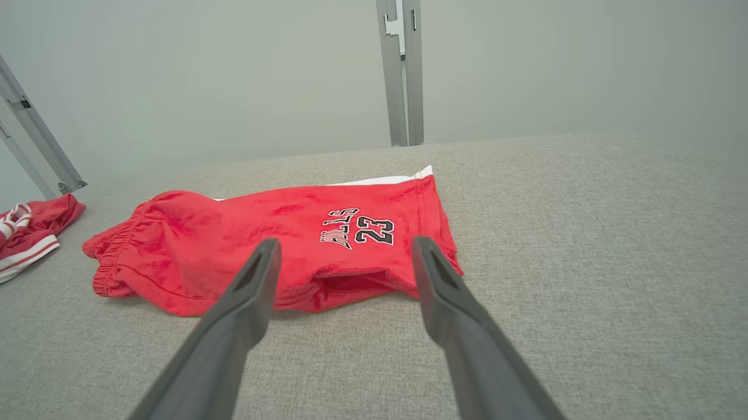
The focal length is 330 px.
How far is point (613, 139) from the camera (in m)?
0.378
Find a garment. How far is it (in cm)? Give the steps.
Location: (172, 254)
Edges: (100, 264), (449, 232)
Span in the image = √((449 - 100)² + (264 - 232)²) = 350 px
Physical span ≈ 29.9 cm
Distance = focal length × physical span / span in the image = 330 × 29.9 / 350 = 28.2 cm
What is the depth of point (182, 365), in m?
0.064
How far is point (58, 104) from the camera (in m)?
0.877
